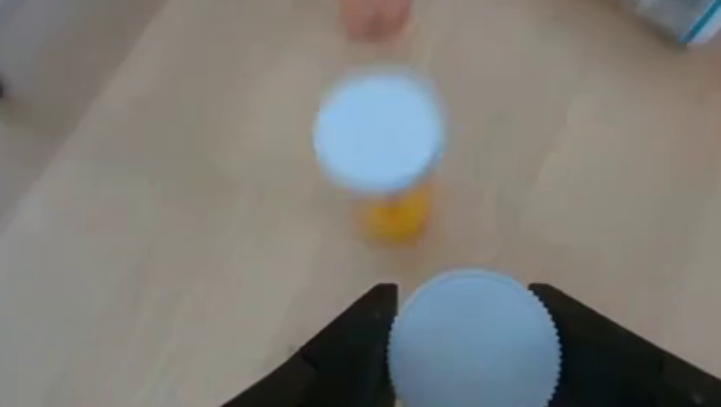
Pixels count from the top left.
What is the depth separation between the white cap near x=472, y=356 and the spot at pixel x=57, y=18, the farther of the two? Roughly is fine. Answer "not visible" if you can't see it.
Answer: I'd say 12 cm.
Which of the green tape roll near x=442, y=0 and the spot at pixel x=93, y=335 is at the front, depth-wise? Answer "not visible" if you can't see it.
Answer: not visible
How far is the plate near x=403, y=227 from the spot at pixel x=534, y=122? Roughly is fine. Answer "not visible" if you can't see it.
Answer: not visible
